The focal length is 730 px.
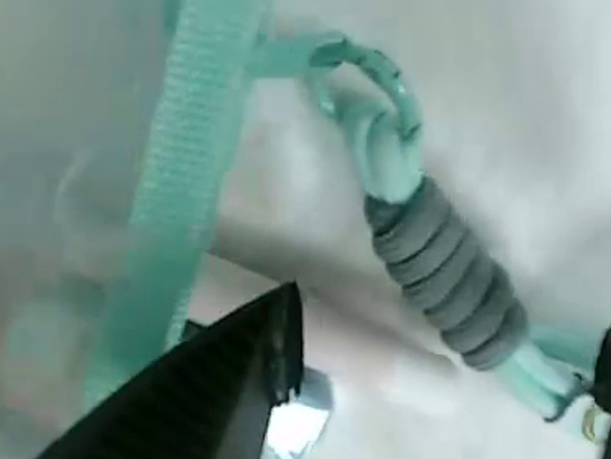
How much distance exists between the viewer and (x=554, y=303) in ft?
0.49

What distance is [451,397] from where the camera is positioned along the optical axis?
0.515 ft

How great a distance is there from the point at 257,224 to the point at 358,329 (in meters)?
0.03

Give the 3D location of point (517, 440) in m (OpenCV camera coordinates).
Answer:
(0.046, 0.046, 0.161)

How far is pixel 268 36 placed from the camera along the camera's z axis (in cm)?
13.2

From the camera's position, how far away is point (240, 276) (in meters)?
0.15

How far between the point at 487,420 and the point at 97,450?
0.09 metres

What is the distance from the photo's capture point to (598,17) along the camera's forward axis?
5.15 inches

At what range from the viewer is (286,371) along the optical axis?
12.5cm

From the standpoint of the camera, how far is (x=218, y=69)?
12.9cm

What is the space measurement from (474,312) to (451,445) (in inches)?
1.52

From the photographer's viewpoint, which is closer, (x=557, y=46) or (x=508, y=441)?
(x=557, y=46)

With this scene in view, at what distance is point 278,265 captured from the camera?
0.15 m

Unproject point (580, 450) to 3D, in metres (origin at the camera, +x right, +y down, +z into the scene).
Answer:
(0.060, 0.048, 0.161)

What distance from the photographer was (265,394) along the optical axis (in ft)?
0.40

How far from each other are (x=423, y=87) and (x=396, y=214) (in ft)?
0.08

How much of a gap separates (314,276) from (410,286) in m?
0.02

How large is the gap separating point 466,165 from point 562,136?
1.9 centimetres

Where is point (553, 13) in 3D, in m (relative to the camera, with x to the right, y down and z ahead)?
(0.045, -0.039, 0.131)

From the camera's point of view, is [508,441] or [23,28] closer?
[23,28]
